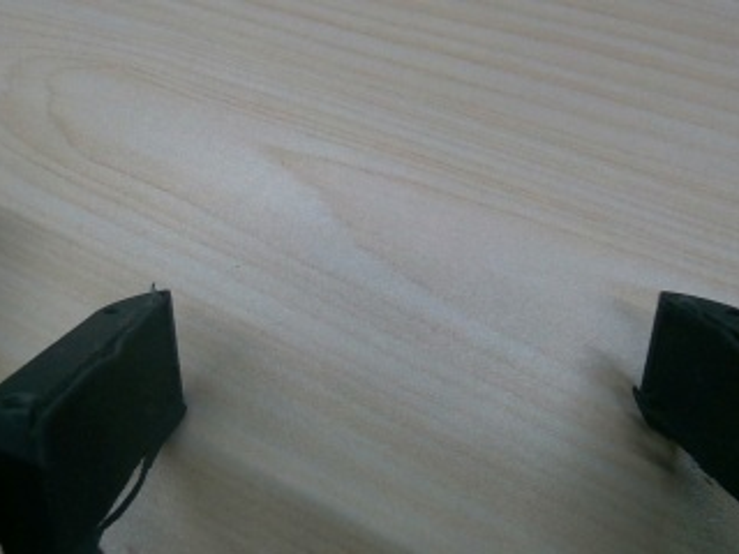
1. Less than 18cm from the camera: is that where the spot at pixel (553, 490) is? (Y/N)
Y
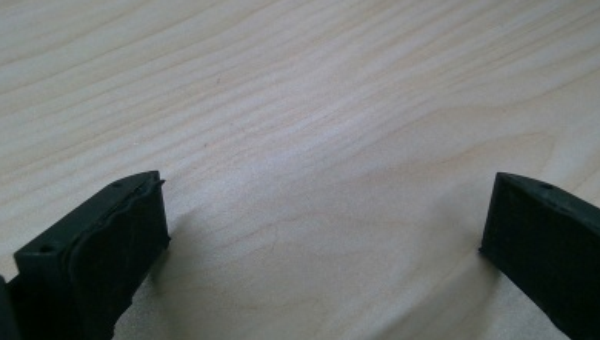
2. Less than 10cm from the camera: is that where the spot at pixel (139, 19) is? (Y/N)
N
